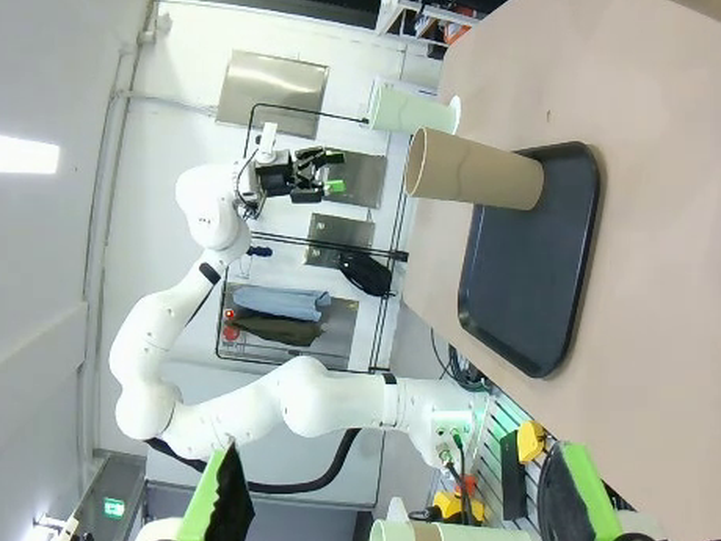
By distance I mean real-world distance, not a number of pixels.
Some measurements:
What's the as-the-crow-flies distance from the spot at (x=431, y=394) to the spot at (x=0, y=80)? 2.70 m.
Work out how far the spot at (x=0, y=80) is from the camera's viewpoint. 2.42 m.
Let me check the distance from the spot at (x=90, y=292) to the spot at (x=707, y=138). 4.36 m.
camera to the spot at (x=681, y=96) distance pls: 0.42 m.
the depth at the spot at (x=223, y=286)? 4.33 m.
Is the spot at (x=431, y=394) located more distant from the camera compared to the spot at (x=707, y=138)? Yes.
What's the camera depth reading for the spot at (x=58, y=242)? 3.45 m.
